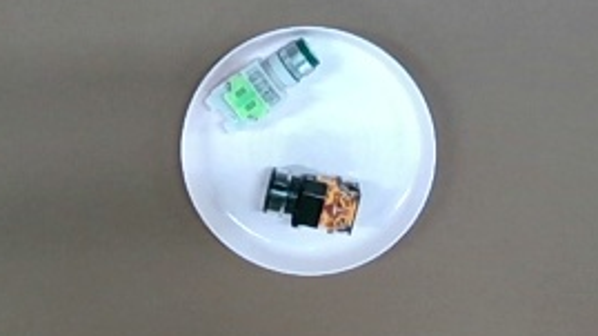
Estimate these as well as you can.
Can I get the width of the white plate? Reply in plain English. Answer: That'd be about 7.2 inches.
